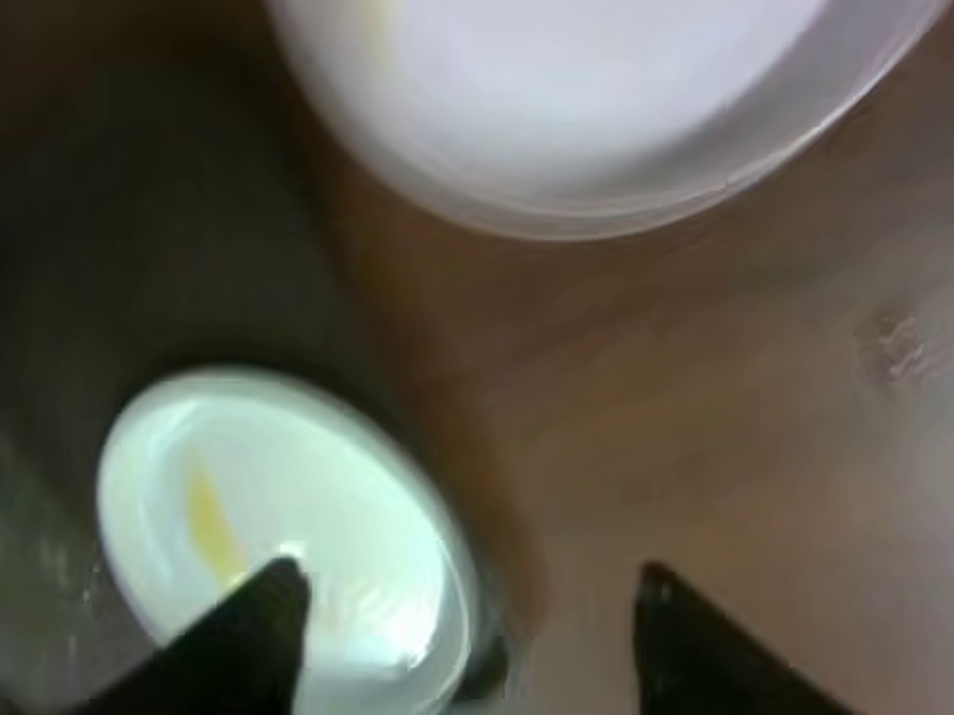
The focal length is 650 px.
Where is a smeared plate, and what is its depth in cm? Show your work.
Location: (263, 505)
Opposite edges: (104, 447), (475, 638)
Apparent size = √((475 - 104)² + (638 - 447)²) = 417 px
Physical size ≈ 19.6 cm
Depth = focal length × physical size / apparent size = 650 × 19.6 / 417 = 30.6 cm
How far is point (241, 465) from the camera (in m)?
0.296
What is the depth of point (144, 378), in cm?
29.9
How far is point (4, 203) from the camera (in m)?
0.288
